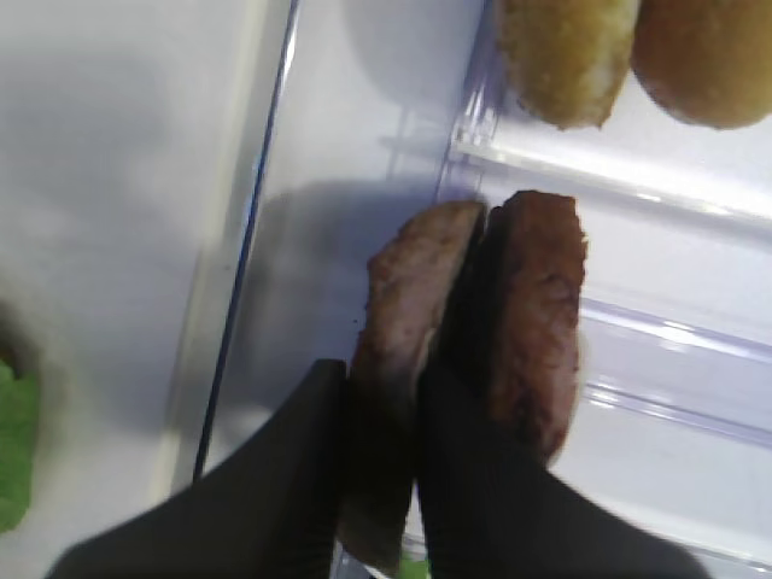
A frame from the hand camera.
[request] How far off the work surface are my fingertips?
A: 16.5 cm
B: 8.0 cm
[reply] B
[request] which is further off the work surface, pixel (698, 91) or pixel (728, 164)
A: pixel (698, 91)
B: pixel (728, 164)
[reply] A
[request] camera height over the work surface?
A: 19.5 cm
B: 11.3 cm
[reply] A
